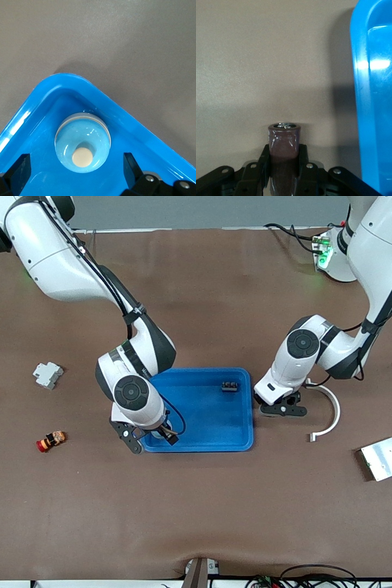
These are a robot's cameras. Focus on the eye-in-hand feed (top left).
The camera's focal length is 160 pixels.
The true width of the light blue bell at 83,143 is six centimetres.
